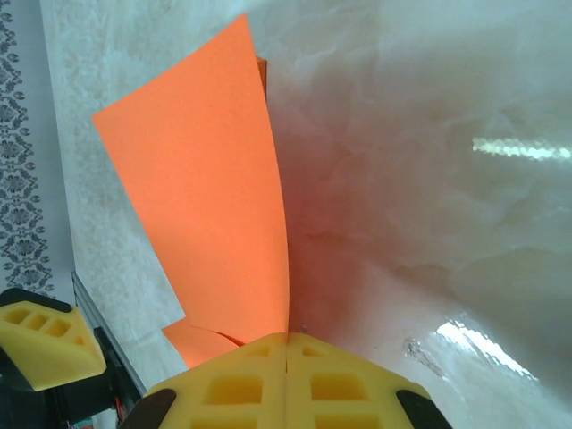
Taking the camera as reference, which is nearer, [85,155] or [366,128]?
[366,128]

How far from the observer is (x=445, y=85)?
0.299 ft

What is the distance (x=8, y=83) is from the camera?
0.557 meters

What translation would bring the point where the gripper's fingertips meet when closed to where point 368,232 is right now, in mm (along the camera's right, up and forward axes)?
(27, 30, 24)

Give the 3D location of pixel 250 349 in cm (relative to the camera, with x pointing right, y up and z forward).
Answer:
(-0.8, -3.0, 8.1)

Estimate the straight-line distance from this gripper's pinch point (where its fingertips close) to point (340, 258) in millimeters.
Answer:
45

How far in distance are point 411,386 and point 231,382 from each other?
35 mm

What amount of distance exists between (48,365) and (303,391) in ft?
0.561

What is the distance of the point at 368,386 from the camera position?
6.5cm

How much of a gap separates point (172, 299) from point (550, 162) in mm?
253

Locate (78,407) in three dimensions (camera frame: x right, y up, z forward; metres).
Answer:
(-0.248, -0.226, 0.413)

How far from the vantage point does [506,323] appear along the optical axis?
8.8 cm

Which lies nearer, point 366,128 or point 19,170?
point 366,128

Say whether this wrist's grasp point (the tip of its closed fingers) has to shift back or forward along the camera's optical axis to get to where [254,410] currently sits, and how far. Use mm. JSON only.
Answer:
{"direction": "back", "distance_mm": 36}

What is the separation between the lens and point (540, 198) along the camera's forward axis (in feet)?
0.258

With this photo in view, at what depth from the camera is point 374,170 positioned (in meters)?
0.112

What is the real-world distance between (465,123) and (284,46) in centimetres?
7.7

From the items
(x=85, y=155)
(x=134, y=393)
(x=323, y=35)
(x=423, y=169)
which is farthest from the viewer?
(x=85, y=155)

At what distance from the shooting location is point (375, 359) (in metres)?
0.122

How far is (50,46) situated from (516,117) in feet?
2.055

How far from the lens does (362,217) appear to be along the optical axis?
11.8 cm

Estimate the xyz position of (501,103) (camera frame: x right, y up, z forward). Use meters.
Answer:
(0.051, 0.027, 0.082)

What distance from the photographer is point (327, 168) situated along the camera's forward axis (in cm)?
12.7

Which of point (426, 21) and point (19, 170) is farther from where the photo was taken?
point (19, 170)

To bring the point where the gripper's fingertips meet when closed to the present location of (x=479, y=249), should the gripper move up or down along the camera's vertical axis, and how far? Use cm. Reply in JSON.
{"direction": "up", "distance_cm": 2.7}

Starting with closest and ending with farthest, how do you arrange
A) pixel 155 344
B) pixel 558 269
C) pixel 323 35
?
1. pixel 558 269
2. pixel 323 35
3. pixel 155 344

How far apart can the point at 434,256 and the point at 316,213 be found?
48mm
